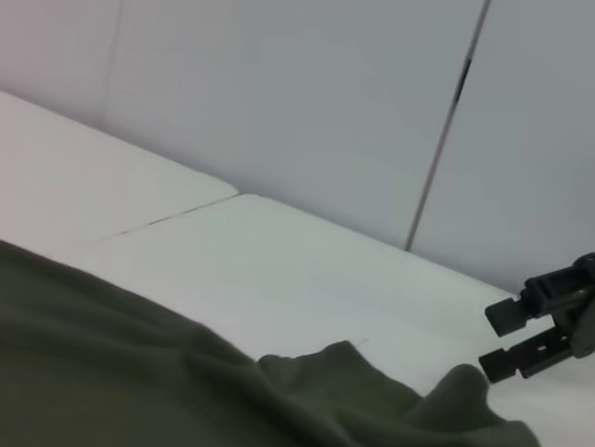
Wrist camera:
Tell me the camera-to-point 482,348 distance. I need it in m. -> 0.645 meters
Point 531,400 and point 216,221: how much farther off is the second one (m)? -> 0.179 meters
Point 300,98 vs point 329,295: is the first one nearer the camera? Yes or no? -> no
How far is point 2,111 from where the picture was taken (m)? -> 0.903 meters
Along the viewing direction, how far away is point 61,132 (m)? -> 0.887 meters
